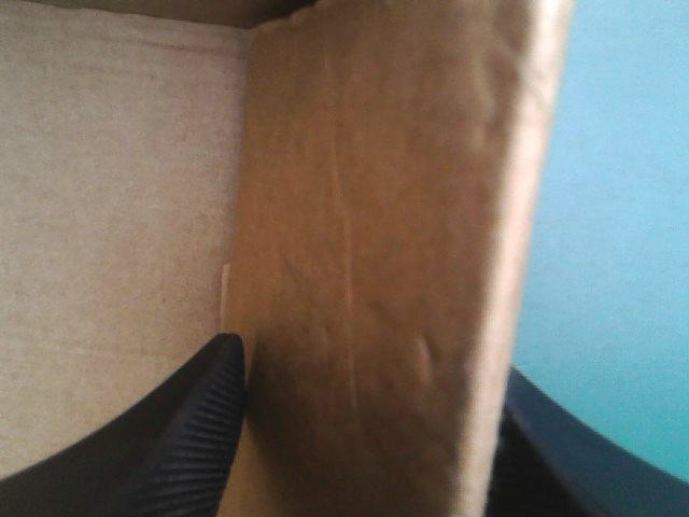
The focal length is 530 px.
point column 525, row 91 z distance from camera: 7.3 cm
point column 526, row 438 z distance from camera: 8.0 cm
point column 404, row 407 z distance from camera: 8.1 cm
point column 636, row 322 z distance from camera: 15.8 cm
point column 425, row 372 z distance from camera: 7.8 cm
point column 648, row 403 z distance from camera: 16.3 cm
